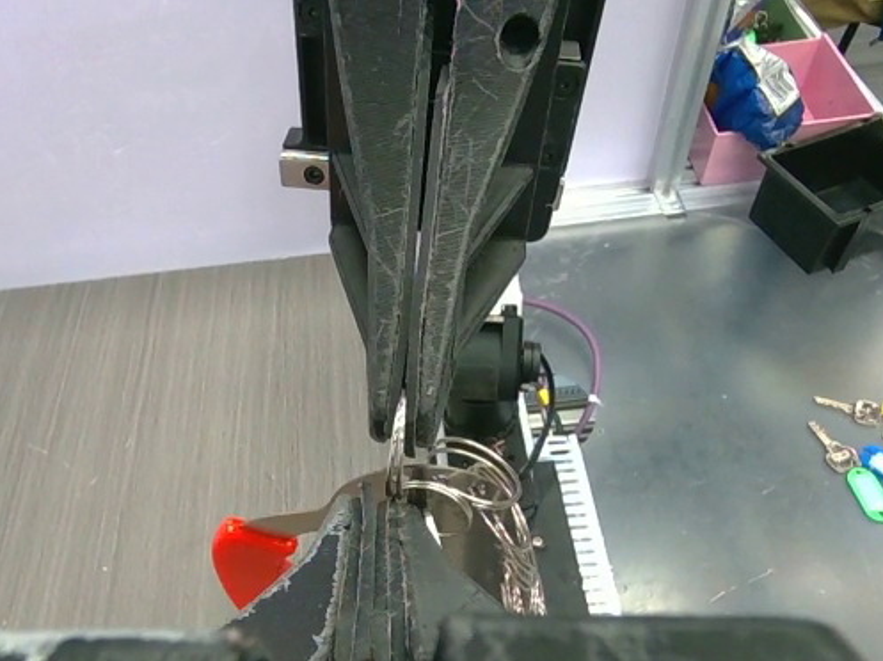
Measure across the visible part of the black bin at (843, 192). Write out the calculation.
Physical span ≈ 12.7 cm
Opposite edges: (827, 134), (871, 248)
Apparent span = √((871 − 827)² + (248 − 134)²) = 122 px
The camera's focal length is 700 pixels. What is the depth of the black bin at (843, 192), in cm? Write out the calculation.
Distance = focal length × physical span ÷ apparent span = 700 × 12.7 ÷ 122 = 72.9 cm
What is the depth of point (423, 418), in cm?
14.4
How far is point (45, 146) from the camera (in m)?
0.722
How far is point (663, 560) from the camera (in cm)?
55.8
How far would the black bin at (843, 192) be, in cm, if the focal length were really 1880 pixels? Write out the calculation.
Distance = focal length × physical span ÷ apparent span = 1880 × 12.7 ÷ 122 = 195.7 cm
